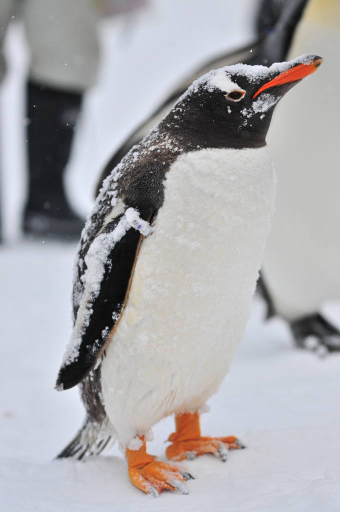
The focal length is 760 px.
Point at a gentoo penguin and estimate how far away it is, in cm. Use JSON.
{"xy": [173, 270], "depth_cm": 113.1}
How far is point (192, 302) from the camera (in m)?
1.15
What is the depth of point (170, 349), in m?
1.17
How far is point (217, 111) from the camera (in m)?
1.12
